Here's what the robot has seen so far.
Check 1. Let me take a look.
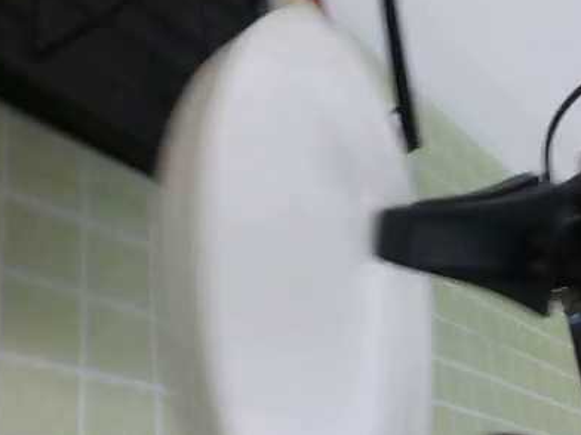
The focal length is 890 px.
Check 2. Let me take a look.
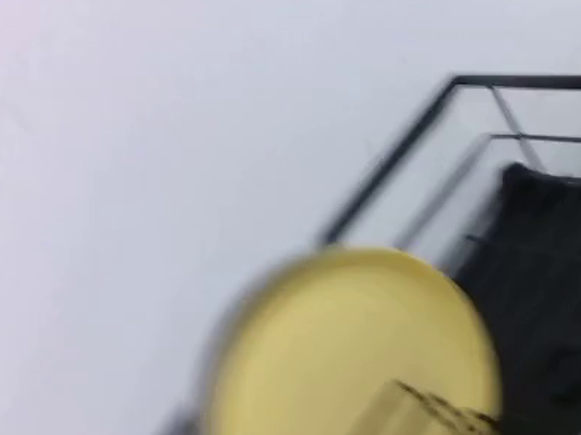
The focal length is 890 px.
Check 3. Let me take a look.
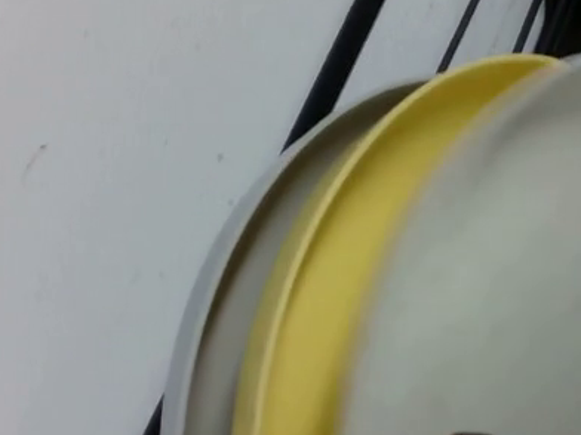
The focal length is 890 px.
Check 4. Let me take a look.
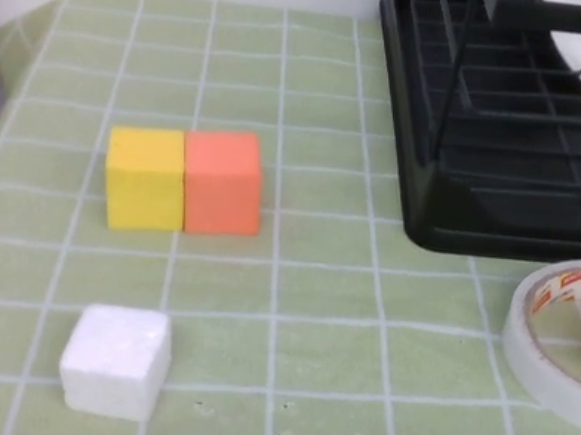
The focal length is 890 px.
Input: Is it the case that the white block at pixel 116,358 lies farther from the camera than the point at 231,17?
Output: nope
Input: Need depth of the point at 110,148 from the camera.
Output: 448 mm
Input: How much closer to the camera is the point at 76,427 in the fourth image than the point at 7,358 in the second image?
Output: 164 mm
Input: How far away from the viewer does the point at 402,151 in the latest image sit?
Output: 516 mm
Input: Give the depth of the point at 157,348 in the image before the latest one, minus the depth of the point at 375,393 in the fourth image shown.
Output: -93 mm
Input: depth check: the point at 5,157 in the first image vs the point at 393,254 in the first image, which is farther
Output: the point at 5,157 in the first image
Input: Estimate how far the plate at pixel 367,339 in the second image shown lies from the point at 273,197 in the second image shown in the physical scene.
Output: 124 mm
